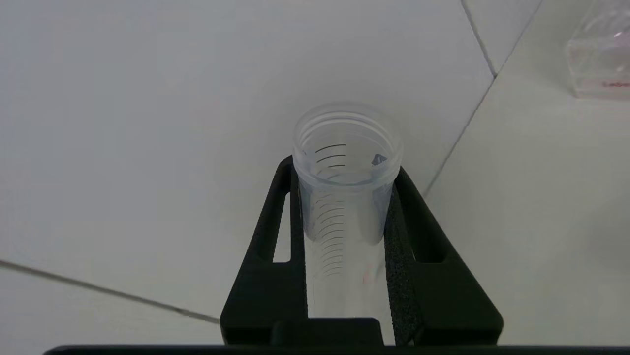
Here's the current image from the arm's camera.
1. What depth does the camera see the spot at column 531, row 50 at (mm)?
403
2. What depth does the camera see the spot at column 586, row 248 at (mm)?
276
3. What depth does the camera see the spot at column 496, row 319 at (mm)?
63
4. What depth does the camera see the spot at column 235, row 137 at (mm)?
249
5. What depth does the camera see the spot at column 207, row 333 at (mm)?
275
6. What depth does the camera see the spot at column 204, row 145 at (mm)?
237
